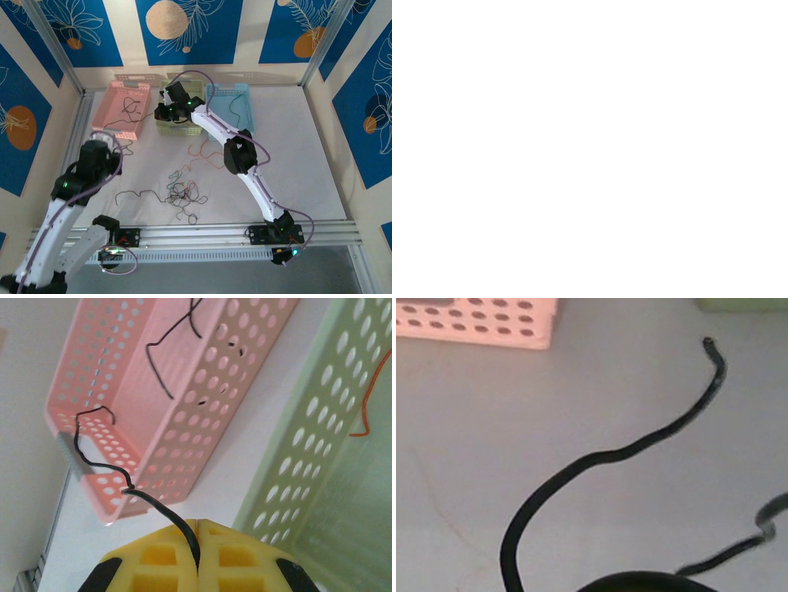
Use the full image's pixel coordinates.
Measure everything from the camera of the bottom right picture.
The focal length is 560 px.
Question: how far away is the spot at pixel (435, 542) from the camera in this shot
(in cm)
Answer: 31.9 centimetres, roughly.

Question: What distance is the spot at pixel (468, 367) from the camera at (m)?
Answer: Somewhere near 0.365 metres.

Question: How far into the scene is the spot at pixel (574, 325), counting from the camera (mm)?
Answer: Approximately 381 millimetres.

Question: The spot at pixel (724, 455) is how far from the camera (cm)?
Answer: Close to 35.2 centimetres.

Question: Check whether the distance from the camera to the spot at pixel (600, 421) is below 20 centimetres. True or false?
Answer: false

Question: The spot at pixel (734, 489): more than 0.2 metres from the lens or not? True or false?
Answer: true

